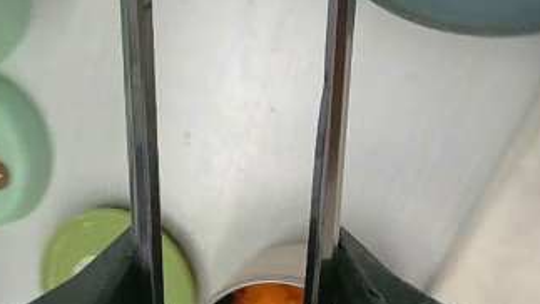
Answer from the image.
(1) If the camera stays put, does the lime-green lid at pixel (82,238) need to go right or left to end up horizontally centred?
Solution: Right
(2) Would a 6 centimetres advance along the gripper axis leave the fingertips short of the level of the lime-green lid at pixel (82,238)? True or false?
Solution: True
